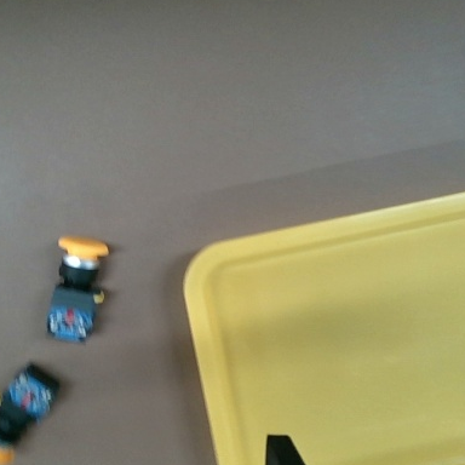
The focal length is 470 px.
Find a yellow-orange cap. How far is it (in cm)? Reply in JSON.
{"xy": [81, 247], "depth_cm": 35.4}
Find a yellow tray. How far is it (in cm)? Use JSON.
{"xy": [377, 336], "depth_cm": 39.9}
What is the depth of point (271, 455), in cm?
13.7
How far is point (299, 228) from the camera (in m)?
0.35
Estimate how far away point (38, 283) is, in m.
0.39
